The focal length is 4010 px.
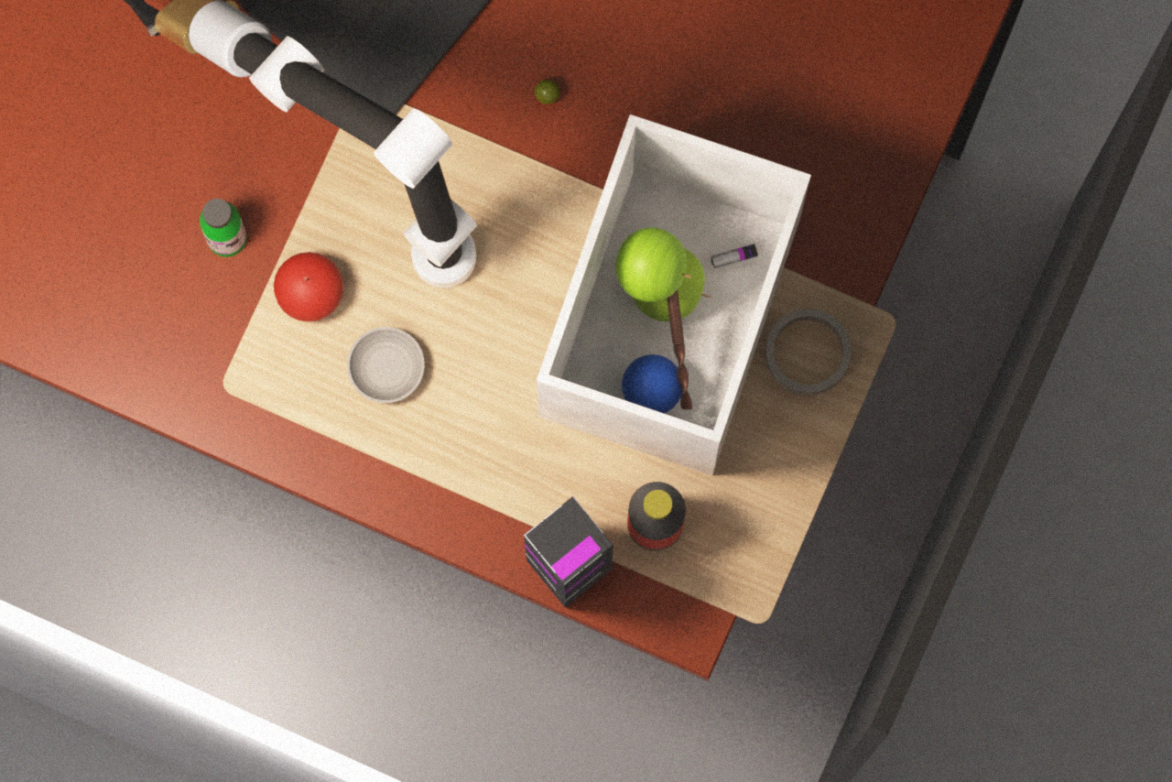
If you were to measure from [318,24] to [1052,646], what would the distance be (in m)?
1.406

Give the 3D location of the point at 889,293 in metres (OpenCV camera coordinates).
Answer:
(0.401, -0.129, 5.302)

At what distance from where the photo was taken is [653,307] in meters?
4.324

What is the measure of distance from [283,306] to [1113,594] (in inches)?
55.00

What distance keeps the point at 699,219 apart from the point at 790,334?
16.3 cm

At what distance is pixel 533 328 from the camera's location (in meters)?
4.389

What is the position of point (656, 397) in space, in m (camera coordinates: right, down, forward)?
(0.075, 0.007, 4.311)

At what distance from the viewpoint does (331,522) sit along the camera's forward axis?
524.6 cm

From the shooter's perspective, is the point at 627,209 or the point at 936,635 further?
the point at 936,635

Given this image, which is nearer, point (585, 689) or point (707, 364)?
point (707, 364)

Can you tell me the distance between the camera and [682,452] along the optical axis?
4.282m

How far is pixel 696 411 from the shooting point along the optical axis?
437.0 centimetres

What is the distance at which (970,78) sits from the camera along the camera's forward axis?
4443 mm

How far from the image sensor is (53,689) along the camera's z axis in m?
4.647

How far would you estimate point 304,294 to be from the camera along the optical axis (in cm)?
432.6

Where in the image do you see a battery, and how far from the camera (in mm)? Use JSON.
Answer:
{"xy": [734, 255], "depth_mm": 4386}

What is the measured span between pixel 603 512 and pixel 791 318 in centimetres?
29.4
